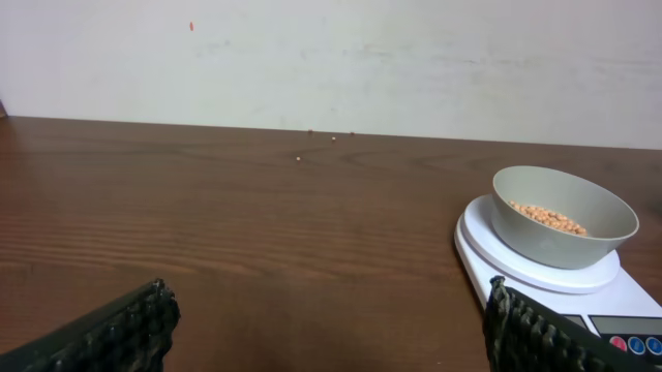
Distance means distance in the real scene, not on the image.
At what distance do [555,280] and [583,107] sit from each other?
1.515ft

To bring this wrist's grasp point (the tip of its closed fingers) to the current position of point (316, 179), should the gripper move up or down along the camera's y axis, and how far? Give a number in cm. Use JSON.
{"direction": "up", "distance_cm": 4.4}

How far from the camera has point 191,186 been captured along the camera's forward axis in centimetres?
43.2

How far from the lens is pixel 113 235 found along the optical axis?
347 mm

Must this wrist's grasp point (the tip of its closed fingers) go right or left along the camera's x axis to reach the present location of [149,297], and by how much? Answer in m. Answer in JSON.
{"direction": "left", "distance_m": 0.047}

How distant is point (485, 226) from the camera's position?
0.33 meters

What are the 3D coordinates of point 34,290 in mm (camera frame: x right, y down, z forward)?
(-253, 88, 281)

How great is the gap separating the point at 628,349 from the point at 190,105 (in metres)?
0.63

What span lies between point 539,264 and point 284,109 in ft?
1.47

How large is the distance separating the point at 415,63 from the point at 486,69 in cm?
12.1

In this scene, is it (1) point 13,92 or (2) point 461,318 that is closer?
(2) point 461,318

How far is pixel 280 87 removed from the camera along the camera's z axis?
0.57 meters

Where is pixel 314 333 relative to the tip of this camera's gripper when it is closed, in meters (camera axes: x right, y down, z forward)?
(-0.014, 0.083, 0.172)

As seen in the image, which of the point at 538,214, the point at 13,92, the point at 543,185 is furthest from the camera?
the point at 13,92

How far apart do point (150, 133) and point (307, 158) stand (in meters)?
0.27

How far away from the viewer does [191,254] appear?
1.082ft

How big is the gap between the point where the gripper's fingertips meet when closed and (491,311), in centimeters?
4.8

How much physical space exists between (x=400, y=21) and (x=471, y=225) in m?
0.35

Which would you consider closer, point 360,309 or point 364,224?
point 360,309

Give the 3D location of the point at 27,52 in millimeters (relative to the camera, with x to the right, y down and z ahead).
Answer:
(-490, -215, 533)

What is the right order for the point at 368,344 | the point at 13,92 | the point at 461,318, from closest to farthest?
the point at 368,344 → the point at 461,318 → the point at 13,92

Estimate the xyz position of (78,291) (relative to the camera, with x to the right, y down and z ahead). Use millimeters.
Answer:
(-218, 90, 283)

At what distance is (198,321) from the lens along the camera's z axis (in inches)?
10.55

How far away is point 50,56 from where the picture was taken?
0.54 metres

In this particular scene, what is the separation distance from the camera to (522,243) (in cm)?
29.2

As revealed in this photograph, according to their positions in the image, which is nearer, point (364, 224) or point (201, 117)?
point (364, 224)

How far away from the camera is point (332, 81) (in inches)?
22.23
